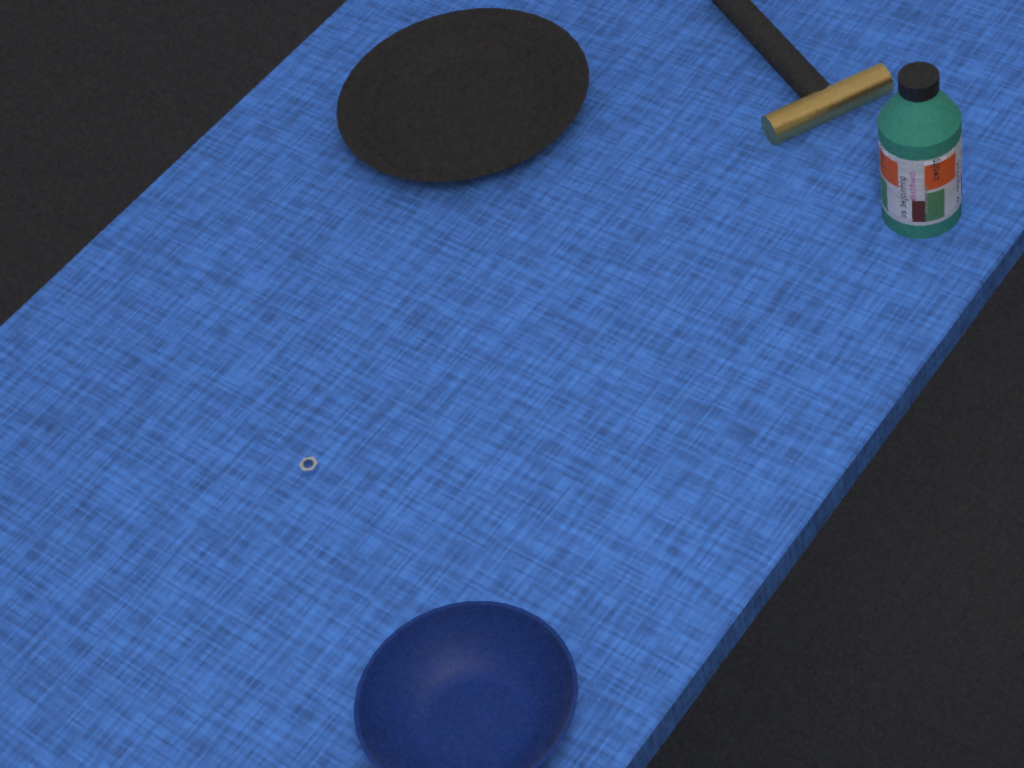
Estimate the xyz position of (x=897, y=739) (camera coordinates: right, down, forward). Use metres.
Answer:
(0.444, 0.409, 2.254)

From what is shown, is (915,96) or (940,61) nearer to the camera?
(915,96)

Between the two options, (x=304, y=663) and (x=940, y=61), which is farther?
(x=940, y=61)

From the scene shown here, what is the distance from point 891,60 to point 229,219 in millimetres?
578

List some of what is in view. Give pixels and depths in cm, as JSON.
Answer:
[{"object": "plate", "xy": [462, 94], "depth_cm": 171.6}, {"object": "hammer", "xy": [802, 77], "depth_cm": 162.4}]

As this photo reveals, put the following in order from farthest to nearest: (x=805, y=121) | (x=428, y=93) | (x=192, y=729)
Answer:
(x=428, y=93), (x=805, y=121), (x=192, y=729)

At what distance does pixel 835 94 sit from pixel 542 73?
264mm

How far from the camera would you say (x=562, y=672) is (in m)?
1.288

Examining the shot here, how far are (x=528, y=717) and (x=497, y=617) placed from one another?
7.1 centimetres

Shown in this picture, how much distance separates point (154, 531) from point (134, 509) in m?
0.029

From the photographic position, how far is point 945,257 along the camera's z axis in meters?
1.501

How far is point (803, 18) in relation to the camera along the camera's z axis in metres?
1.709

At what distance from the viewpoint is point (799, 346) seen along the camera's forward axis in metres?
1.469

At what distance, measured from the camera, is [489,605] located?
131.9 centimetres

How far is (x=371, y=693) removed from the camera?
4.267 ft

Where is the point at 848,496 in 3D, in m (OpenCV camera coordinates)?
(0.427, 0.143, 2.486)

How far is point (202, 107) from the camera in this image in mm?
3212

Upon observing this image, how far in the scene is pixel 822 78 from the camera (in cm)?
162.1
